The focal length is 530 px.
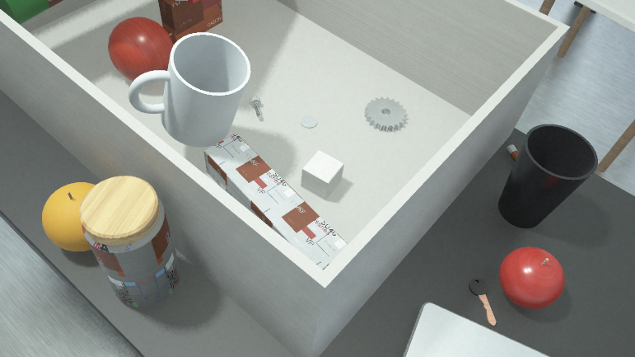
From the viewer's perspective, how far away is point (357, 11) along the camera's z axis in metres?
0.72

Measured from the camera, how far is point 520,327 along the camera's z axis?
526mm

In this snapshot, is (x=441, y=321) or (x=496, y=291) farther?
(x=496, y=291)

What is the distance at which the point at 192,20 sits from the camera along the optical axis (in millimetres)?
723

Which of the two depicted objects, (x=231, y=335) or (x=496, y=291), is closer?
(x=231, y=335)

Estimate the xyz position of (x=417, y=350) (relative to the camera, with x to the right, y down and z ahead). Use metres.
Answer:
(0.093, 0.160, 0.491)

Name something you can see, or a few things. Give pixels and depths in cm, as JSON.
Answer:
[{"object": "jar", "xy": [131, 240], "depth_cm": 41.3}, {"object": "cup", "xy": [541, 185], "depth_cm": 52.7}, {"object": "gear", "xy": [382, 119], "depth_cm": 66.6}, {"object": "block", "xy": [322, 175], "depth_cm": 57.4}]

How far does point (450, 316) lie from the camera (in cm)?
51.4

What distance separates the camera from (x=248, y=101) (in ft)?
2.23

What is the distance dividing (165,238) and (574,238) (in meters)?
0.45

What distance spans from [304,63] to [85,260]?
38.4 cm

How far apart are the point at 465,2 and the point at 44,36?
1.842 ft

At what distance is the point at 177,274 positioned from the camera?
0.51 m

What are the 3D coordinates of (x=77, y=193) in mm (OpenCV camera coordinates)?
(-231, 14, 504)

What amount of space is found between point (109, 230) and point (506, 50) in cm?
46.6

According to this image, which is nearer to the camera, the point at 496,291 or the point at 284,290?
the point at 284,290

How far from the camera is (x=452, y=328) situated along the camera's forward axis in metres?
0.51

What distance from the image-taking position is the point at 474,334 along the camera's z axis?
50.5cm
